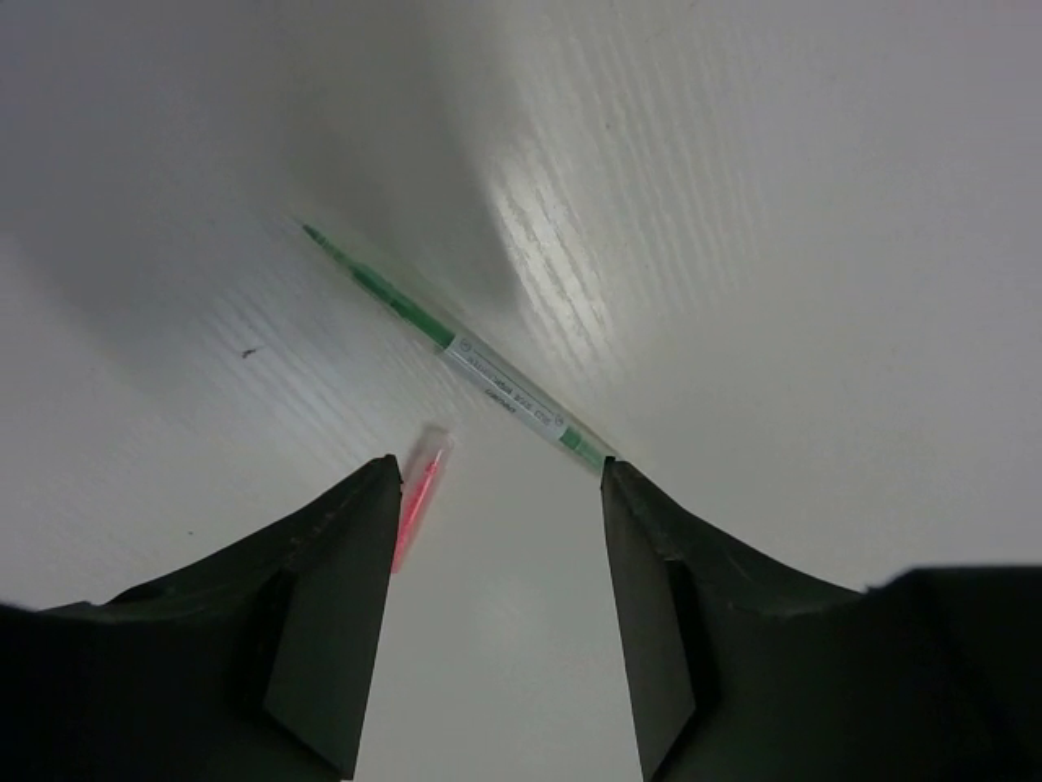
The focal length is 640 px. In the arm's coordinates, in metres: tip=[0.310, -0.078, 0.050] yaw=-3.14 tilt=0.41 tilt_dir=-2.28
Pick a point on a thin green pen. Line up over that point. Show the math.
Thin green pen: at (461, 349)
Where the gripper would land: (461, 378)
Gap right in the picture: about 0.000 m
Gap up in the picture: about 0.009 m
Picture right, in the arm's axes = (cos(yaw), sin(yaw)) = (cos(-3.14), sin(-3.14)) = (-1.000, -0.002)
Picture up, in the arm's axes = (-sin(yaw), cos(yaw)) = (0.002, -1.000)
Move = gap right * picture right + gap up * picture up = 0.000 * (-1.000, -0.002) + 0.009 * (0.002, -1.000) = (0.000, -0.009) m
Goal = tip + move = (0.310, -0.078) + (0.000, -0.009) = (0.310, -0.087) m
Length of the move = sqrt(0.000^2 + (-0.009)^2) = 0.009 m
Lined up before the move (within 0.02 m)? 0.009 < 0.02, so yes
